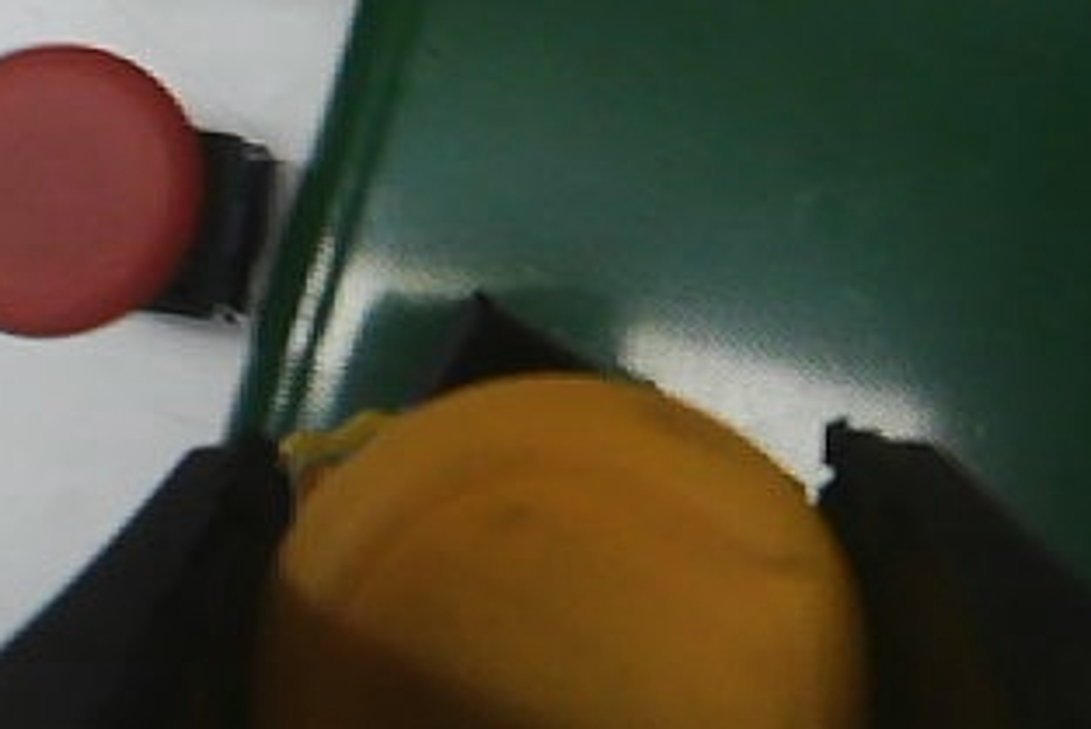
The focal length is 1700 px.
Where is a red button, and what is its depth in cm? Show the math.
Pixel: (50, 190)
Edge pixels: (52, 47), (52, 333)
Size in the image = 333 − 47 = 286 px
Real size ≈ 3.7 cm
Distance from the camera = focal length × real size / size in the image = 1700 × 3.7 / 286 = 22.0 cm
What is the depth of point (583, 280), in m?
0.224
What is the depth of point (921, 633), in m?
0.103
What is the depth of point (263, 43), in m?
0.298
